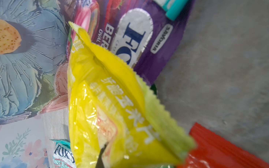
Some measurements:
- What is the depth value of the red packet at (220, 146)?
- The red packet at (220, 146) sits about 9.9 cm away.
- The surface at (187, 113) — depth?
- Looks like 11.5 cm.
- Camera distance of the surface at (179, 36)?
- Depth: 9.8 cm.
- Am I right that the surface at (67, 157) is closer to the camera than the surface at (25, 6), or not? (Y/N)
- N
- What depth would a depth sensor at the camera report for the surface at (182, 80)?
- The camera is 11.4 cm from the surface at (182, 80).
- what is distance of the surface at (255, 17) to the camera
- The depth is 8.8 cm.
